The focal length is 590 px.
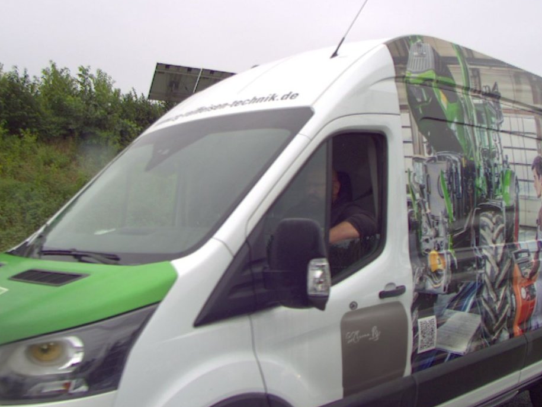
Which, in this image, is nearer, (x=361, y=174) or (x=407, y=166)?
(x=407, y=166)

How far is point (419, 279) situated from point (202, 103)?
1854 mm

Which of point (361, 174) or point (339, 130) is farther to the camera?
point (361, 174)

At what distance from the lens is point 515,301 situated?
4091mm

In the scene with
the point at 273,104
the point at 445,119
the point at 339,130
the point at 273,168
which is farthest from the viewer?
the point at 445,119

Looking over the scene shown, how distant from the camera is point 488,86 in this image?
13.3 feet

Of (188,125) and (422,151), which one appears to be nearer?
(422,151)

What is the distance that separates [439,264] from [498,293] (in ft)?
2.71

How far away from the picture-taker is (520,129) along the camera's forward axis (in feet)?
14.2

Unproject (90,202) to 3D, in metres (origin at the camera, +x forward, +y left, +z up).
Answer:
(3.80, 1.19, 0.00)

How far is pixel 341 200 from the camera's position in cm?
339

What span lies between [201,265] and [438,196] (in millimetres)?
1719

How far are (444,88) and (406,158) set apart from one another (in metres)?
0.62

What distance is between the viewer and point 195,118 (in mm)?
3744

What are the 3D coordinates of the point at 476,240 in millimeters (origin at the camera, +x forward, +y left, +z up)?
(3729, -1254, -223)

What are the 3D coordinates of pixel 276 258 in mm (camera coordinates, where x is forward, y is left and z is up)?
(2471, -20, -226)

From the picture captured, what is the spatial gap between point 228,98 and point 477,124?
1582 millimetres

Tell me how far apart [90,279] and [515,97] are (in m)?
3.35

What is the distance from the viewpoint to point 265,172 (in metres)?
2.59

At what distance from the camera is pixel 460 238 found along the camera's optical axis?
3.60 metres

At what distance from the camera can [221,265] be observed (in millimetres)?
2371

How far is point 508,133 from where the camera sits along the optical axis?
422 centimetres

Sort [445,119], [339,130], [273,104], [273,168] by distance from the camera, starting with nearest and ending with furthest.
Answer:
[273,168]
[339,130]
[273,104]
[445,119]
